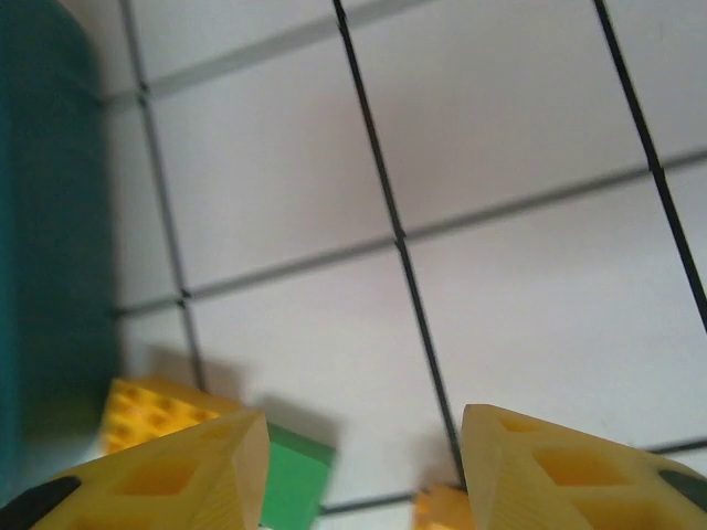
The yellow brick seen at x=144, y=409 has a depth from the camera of 6.8 inches.
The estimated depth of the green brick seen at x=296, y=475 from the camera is 6.5 inches.
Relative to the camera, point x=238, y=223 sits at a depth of 7.6 inches.
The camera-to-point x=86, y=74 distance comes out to 7.8 inches.
